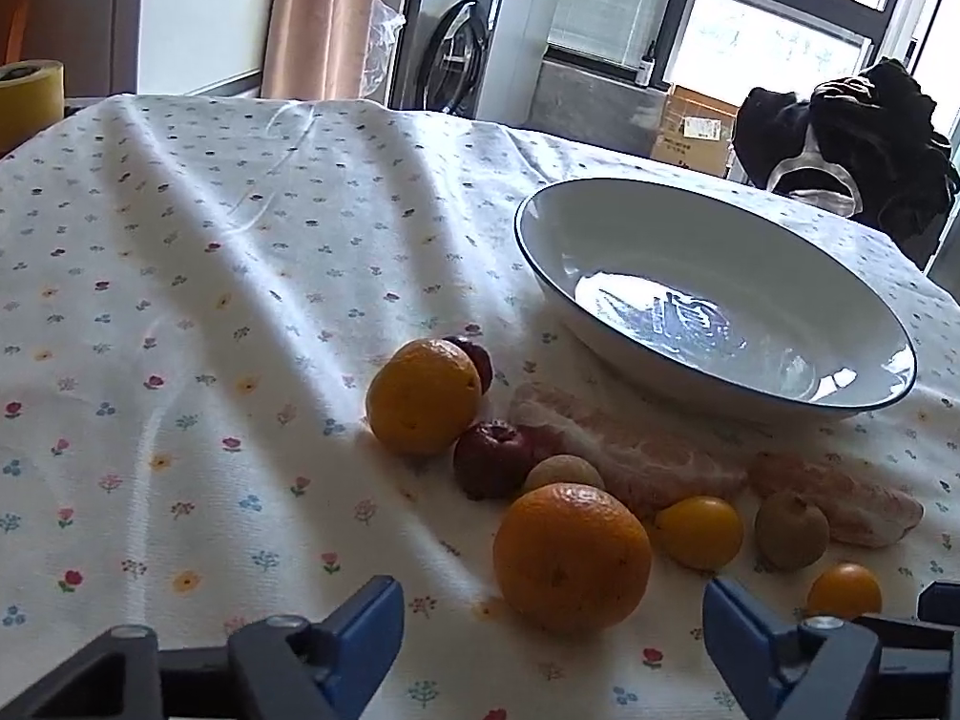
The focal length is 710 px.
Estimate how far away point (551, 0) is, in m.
2.370
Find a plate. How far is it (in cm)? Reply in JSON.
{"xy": [705, 302], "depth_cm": 37.4}
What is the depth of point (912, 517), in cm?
25.8
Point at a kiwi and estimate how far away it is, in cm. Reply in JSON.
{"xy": [790, 526], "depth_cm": 23.3}
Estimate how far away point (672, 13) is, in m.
2.486
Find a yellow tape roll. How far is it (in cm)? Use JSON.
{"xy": [16, 99], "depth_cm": 34.2}
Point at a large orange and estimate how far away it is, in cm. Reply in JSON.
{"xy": [573, 552], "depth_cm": 18.5}
